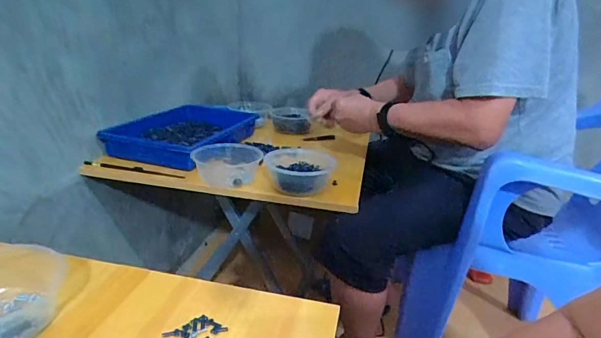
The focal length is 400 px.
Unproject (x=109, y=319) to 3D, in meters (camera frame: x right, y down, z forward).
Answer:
(-0.198, 0.156, 0.414)

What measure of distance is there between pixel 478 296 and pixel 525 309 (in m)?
0.135

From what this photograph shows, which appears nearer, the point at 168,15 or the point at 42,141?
the point at 42,141

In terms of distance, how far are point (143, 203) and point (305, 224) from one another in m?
0.411

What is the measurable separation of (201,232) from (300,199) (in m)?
0.634

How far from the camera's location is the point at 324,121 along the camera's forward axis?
876 mm

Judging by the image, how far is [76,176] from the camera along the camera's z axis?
0.760 meters

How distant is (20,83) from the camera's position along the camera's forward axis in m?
0.644

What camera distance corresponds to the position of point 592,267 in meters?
0.742

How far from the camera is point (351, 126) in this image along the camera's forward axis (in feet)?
2.521

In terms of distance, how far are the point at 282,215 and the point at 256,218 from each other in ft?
0.206

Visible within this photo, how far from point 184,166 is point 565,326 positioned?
71.7 cm

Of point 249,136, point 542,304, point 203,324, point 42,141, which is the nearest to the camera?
point 203,324

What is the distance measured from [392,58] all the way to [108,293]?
88.9 centimetres

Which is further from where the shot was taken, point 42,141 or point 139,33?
point 139,33

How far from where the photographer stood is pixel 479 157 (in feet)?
2.305

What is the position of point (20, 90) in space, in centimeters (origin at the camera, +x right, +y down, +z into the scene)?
(-45.3, -12.7, 64.3)

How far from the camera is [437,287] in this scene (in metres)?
0.709

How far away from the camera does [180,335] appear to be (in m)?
0.409

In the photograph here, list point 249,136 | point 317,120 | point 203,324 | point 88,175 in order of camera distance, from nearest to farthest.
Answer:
point 203,324
point 88,175
point 317,120
point 249,136

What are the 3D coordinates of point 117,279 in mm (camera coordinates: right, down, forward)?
(-215, 130, 469)

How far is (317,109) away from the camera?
85.3 centimetres

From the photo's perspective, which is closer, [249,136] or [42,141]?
[42,141]
